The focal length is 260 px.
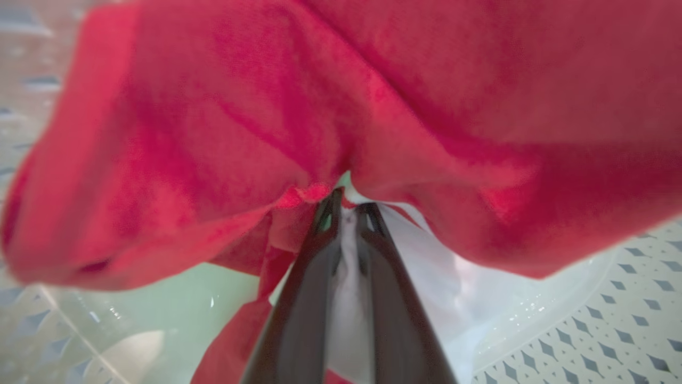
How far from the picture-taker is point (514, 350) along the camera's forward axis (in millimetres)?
147

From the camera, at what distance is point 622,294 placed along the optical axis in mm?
140

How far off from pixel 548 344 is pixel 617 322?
39mm

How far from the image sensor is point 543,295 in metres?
0.146

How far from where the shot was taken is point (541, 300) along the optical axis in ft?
0.482

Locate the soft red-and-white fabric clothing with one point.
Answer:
(212, 133)

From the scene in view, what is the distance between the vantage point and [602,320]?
0.454ft

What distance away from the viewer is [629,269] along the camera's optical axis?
0.143m

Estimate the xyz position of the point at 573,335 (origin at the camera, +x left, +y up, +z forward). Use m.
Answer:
(-0.131, -0.086, 0.140)

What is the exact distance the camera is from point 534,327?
0.485 feet

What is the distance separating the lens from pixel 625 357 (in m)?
0.123

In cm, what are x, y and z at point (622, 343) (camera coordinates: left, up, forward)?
(-14.9, -8.4, 12.8)
